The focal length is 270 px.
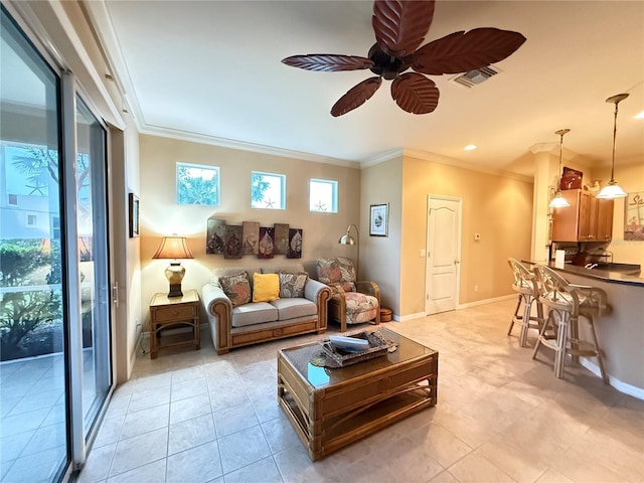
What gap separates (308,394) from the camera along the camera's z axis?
1.70 metres

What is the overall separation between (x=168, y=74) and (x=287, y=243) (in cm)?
261

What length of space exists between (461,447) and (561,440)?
72 centimetres

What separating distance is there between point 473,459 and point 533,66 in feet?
9.21

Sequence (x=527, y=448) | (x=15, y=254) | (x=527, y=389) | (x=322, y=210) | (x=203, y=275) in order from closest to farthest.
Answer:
(x=15, y=254) → (x=527, y=448) → (x=527, y=389) → (x=203, y=275) → (x=322, y=210)

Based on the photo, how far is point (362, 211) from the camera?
502cm

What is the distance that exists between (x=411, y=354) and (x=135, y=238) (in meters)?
3.09

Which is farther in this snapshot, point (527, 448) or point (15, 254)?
point (527, 448)

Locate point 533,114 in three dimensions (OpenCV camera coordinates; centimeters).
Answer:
(227, -137, 286)

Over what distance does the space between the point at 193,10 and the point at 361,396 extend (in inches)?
104

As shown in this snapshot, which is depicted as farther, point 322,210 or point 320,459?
point 322,210

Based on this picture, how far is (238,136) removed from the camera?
12.1 ft

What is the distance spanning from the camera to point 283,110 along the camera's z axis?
2854mm

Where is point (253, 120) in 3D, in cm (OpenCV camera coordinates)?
(-81, -142, 312)

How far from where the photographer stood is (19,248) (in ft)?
3.96

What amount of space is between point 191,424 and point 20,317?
1.32 m

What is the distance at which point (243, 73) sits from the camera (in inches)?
87.0

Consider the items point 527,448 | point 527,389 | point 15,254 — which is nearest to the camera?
point 15,254

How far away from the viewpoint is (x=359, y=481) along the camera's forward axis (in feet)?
4.93

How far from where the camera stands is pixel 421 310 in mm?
4496

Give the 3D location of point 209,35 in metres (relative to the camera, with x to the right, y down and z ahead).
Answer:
(-0.75, -1.38, 1.78)

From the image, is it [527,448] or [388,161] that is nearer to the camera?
[527,448]

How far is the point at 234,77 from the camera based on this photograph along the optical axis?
227 centimetres
